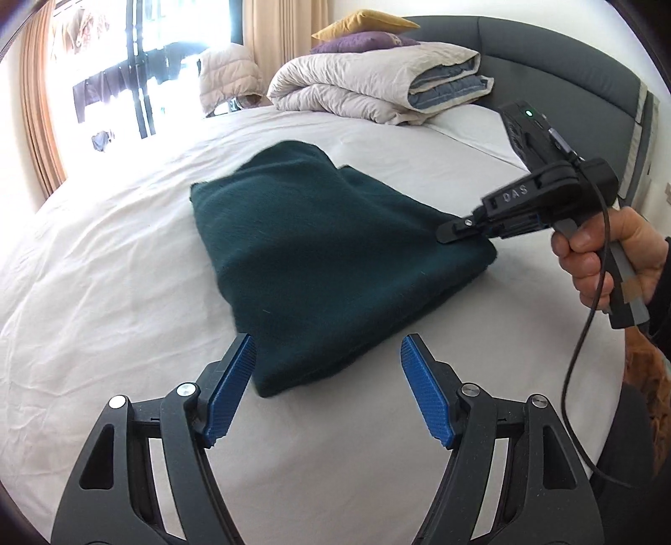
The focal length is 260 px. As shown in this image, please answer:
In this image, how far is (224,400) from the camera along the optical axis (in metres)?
0.07

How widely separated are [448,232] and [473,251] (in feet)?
0.10

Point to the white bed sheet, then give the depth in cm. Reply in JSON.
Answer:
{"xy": [125, 293], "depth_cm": 19.7}

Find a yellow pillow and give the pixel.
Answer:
(365,22)

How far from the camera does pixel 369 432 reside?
126 mm

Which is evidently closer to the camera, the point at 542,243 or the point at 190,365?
the point at 190,365

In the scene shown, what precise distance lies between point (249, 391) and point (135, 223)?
31.7 cm

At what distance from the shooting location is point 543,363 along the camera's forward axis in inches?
5.71

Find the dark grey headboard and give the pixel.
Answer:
(545, 55)

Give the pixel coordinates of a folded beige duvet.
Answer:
(377, 87)

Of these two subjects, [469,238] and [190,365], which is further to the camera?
[469,238]

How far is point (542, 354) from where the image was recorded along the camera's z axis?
151mm

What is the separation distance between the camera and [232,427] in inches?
4.93

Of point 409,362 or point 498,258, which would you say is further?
point 498,258

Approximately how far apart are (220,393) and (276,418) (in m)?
0.07

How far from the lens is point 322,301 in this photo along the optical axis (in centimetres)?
17.1

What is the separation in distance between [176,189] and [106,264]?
203 millimetres

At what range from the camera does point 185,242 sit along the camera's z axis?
10.31 inches

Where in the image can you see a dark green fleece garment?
(327, 251)

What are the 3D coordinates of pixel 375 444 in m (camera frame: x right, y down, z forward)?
(0.027, 0.098, 0.121)

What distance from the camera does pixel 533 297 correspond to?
0.20 metres

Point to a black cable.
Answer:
[578, 343]

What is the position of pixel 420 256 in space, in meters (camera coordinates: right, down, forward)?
(0.076, -0.012, 0.205)
